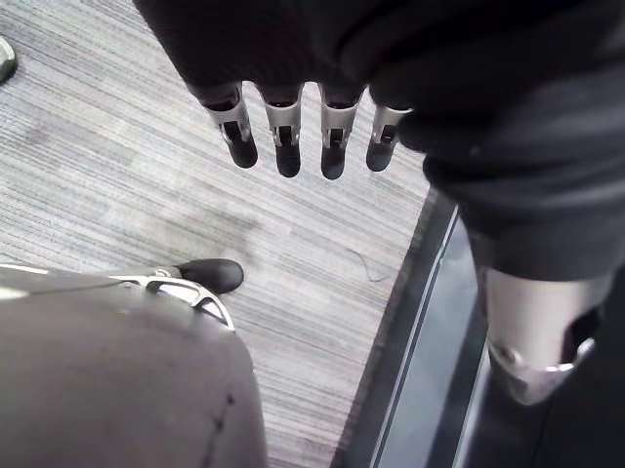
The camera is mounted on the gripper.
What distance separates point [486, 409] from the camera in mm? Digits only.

540

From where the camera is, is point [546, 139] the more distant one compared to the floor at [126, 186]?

no

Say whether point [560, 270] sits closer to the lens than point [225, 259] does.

yes

